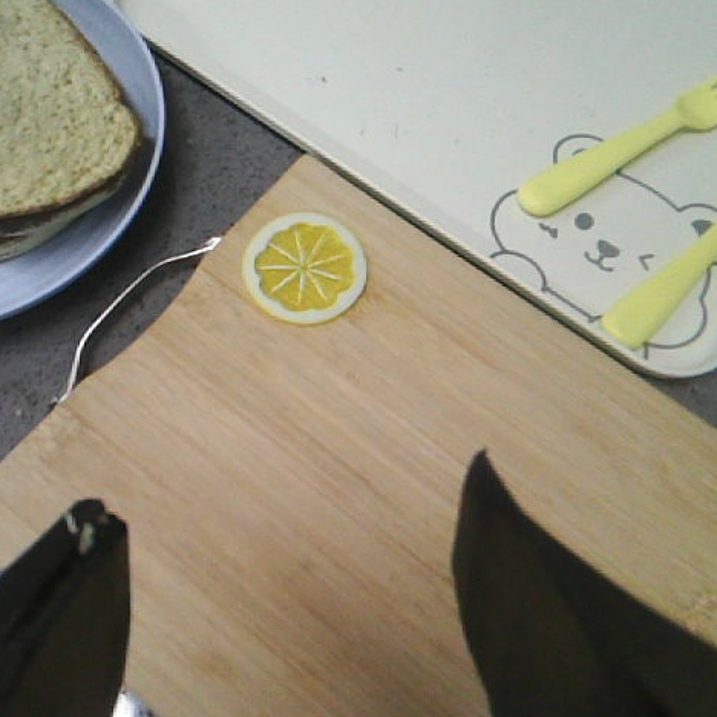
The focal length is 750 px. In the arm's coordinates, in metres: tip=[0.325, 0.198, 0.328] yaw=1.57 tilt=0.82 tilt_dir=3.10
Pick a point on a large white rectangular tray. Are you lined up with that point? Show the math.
Large white rectangular tray: pixel (437, 98)
Spot straight below the gripper: (269, 650)
Error right in the image: about 0.094 m
Error up in the image: about 0.278 m
Image right, in the arm's axes = (cos(yaw), sin(yaw)) = (cos(1.57), sin(1.57)) = (0.001, 1.000)
Image up, in the arm's axes = (-sin(yaw), cos(yaw)) = (-1.000, 0.001)
Move = error right * image right + error up * image up = 0.094 * (0.001, 1.000) + 0.278 * (-1.000, 0.001) = (-0.278, 0.094) m
New position = tip + move = (0.325, 0.198) + (-0.278, 0.094) = (0.047, 0.292) m
Distance to move = sqrt((-0.278)^2 + 0.094^2) = 0.293 m
Lined up (within 0.02 m)? 0.293 >= 0.02, so no
